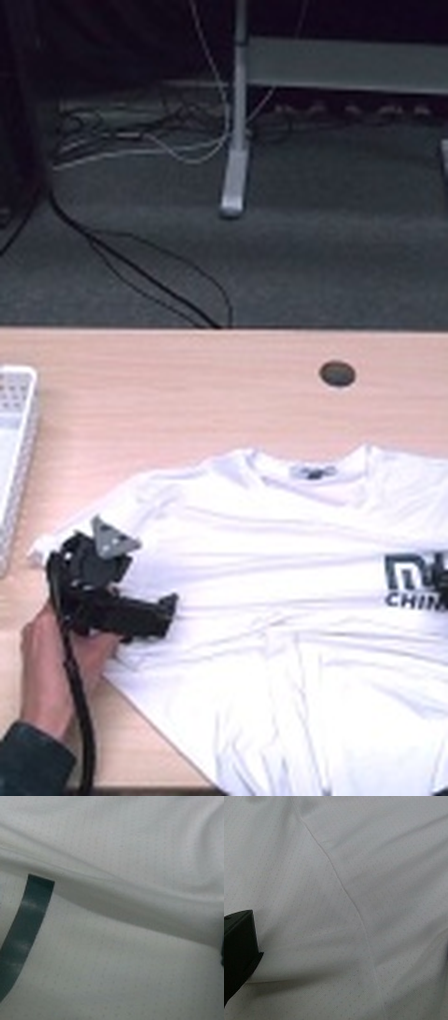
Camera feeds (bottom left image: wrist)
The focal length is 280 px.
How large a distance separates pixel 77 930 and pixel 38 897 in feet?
0.085

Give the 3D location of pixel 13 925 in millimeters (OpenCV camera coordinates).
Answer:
(-40, 7, 110)

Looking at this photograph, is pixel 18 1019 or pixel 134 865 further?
pixel 134 865

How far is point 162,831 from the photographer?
0.144 metres

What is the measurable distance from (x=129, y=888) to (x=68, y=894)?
0.116 feet

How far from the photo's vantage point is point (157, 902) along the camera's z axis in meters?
0.110

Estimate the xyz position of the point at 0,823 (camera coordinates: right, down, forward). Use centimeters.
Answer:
(-5.9, -4.5, 13.9)

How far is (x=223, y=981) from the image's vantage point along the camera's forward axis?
0.342 ft

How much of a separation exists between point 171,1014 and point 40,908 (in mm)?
74

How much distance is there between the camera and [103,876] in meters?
0.133

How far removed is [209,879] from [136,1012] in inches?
2.50

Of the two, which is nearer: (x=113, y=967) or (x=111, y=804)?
(x=113, y=967)

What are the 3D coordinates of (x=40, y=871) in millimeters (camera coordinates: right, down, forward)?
(-35, -18, 132)

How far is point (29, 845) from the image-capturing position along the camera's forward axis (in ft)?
0.446

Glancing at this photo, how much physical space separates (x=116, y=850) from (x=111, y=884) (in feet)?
0.095

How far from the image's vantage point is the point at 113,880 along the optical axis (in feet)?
0.411

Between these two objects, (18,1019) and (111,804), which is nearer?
(18,1019)

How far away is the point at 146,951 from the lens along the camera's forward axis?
0.359ft

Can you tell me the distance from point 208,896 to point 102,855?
2.09 inches

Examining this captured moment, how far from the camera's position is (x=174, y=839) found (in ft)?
0.468

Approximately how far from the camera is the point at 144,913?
0.371 feet
